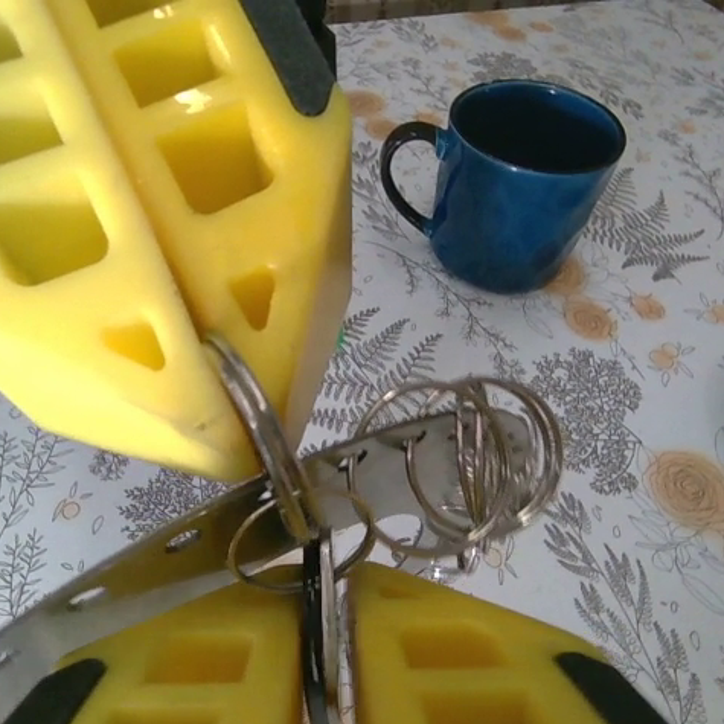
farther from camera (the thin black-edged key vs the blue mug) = the blue mug
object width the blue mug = 0.11 m
